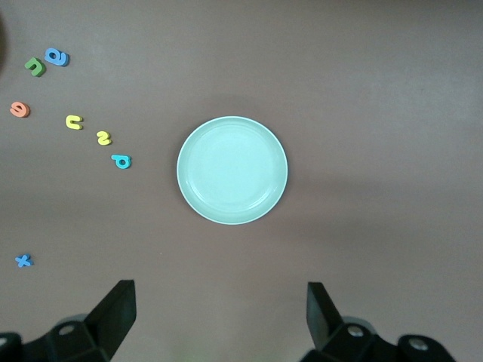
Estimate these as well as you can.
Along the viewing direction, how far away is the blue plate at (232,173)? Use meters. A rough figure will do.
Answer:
0.54 m from the camera.
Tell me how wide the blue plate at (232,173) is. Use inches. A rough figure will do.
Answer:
8 in or so.
